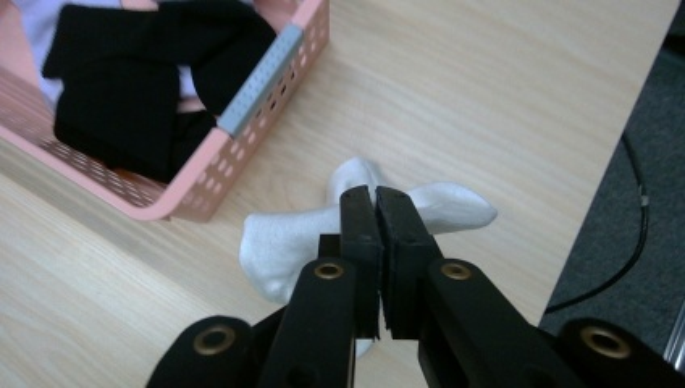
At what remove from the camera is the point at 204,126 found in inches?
10.97

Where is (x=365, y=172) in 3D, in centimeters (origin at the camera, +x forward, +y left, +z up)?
(25.3, -1.8, 1.6)

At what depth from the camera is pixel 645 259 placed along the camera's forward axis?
0.90 m

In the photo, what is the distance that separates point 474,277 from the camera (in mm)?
70

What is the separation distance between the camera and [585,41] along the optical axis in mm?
300

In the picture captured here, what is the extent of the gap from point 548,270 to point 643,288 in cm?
90.3

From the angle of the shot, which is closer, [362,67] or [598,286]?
[362,67]

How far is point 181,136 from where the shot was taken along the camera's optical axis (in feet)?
0.90

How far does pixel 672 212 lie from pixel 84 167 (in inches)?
49.62

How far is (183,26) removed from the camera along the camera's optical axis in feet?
0.91

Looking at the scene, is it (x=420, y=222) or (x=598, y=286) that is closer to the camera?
(x=420, y=222)

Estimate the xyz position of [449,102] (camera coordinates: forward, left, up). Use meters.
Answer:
(0.288, -0.090, 0.076)

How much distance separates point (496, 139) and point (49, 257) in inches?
14.14

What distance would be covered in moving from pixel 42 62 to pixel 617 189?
1198 millimetres

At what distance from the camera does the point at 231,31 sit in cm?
28.7

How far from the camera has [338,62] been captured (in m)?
0.30

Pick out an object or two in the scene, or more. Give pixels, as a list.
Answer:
- white sock [283,243]

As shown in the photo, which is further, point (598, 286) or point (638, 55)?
point (598, 286)
